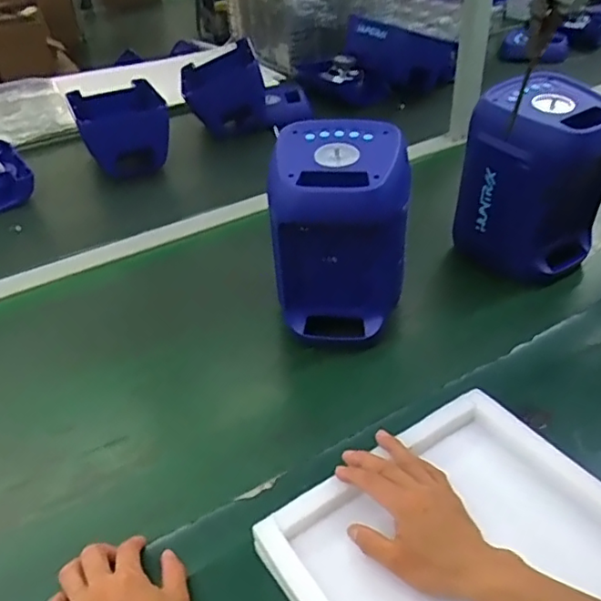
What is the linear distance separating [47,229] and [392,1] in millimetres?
1783

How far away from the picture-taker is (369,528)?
540 millimetres

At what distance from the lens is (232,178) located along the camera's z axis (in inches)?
63.88

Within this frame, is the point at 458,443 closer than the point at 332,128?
Yes

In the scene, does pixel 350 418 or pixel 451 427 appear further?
pixel 350 418

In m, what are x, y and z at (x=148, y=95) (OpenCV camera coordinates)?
(-0.319, -0.432, 1.262)

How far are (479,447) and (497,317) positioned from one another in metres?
0.319

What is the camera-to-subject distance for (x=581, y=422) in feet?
2.299

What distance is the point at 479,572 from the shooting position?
47.3cm

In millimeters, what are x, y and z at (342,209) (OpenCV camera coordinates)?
(48, -103, 683)

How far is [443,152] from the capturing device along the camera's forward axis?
126.0 centimetres

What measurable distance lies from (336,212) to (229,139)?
94.7 cm

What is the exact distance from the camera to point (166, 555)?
0.559 metres

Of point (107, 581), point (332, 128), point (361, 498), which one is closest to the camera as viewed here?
point (107, 581)

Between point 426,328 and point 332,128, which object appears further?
point 426,328

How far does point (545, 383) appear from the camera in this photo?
0.742 m

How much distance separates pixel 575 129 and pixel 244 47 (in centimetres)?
90.9

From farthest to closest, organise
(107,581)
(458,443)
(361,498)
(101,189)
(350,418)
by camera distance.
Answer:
(101,189) → (350,418) → (458,443) → (361,498) → (107,581)

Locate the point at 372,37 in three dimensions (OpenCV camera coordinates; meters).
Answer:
(0.201, -0.728, 1.663)

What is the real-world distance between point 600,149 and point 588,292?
22.5 centimetres

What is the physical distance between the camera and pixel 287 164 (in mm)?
708

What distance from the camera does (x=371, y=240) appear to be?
732 mm

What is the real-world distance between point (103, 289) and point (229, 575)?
1.631 ft
